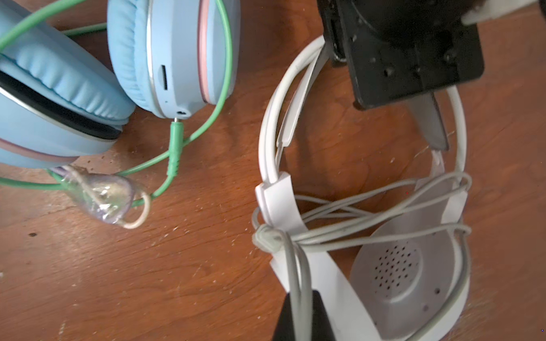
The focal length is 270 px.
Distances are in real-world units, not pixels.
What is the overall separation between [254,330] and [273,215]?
0.479ft

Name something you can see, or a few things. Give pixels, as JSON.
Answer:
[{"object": "white cable", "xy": [359, 242]}]

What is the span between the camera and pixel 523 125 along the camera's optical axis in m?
0.28

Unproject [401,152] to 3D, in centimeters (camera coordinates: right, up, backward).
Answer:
(12.6, 1.6, -25.3)

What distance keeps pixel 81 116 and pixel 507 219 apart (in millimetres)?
416

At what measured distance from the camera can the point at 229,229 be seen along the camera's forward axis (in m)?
0.24

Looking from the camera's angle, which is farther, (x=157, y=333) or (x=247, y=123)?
(x=157, y=333)

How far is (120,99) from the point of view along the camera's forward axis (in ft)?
0.50

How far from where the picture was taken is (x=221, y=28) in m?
0.13

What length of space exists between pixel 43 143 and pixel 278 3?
0.547ft

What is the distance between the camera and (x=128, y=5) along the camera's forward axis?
12.0 cm

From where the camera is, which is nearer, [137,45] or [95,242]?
[137,45]

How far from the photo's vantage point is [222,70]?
138mm

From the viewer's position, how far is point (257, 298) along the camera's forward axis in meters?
0.26

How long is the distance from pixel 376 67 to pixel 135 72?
11.1 centimetres

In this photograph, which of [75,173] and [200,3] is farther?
[75,173]

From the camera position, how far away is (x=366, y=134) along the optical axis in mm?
241

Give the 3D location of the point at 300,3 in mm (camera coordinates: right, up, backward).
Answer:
(22, 123, -204)
